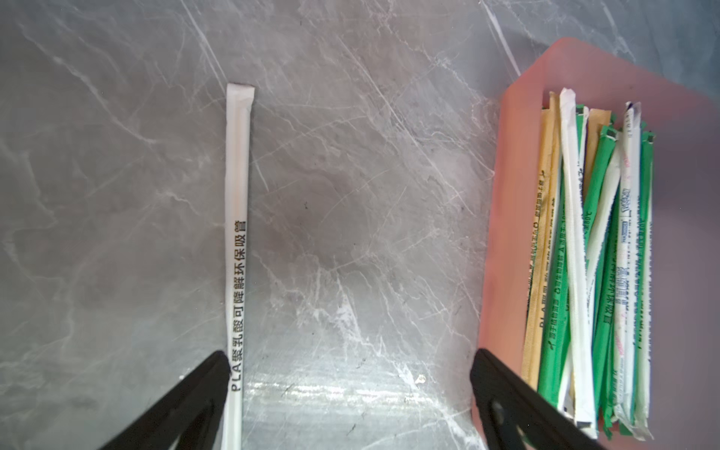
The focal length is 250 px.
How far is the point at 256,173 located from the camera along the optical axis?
15.5cm

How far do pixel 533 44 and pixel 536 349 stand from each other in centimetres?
23.0

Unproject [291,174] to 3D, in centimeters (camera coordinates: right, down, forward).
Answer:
(-4.0, -2.8, 16.0)

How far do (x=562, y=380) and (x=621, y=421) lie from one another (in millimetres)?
66

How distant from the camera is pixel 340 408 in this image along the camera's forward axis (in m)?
0.159

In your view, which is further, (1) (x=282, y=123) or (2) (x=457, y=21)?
(2) (x=457, y=21)

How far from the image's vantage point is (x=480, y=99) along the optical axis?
0.197m

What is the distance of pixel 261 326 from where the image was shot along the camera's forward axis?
15.0cm

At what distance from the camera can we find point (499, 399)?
3.24 inches

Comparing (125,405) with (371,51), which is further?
(371,51)

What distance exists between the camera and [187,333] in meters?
0.141

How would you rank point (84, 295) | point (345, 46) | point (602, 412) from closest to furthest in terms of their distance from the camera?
point (84, 295), point (345, 46), point (602, 412)

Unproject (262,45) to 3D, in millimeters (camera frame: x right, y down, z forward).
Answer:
(-58, -105, 161)

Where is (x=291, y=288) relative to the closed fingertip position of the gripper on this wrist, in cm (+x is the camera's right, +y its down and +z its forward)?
(-3.9, -1.2, 6.1)

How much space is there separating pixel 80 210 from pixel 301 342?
13.7 cm

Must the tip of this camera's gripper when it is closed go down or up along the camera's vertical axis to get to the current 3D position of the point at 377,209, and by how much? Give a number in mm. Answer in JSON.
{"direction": "up", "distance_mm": 58}

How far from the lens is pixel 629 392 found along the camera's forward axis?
194 mm

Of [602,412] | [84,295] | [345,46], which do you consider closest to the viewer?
[84,295]

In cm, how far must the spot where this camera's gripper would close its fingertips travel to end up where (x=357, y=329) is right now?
7.1

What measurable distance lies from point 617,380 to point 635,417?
0.047 metres

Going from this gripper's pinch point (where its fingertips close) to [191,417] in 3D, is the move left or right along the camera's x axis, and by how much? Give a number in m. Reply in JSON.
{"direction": "left", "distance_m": 0.045}

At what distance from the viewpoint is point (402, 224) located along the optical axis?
0.176 meters

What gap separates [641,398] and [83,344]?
0.387m

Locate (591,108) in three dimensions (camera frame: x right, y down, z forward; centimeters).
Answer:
(19.9, -8.8, 21.0)

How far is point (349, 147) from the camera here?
6.68 inches

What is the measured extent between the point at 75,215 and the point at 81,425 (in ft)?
0.331

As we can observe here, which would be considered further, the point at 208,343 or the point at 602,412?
the point at 602,412
